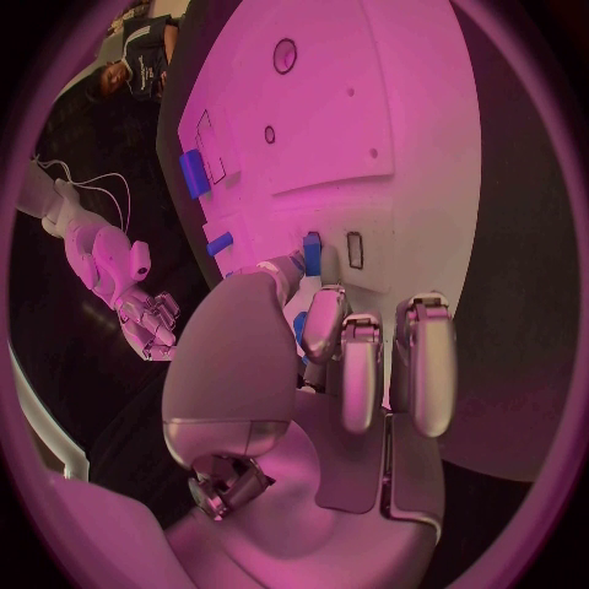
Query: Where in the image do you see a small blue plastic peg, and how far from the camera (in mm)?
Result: 313,254, 127 millimeters
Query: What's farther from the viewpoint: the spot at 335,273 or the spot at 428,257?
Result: The spot at 335,273
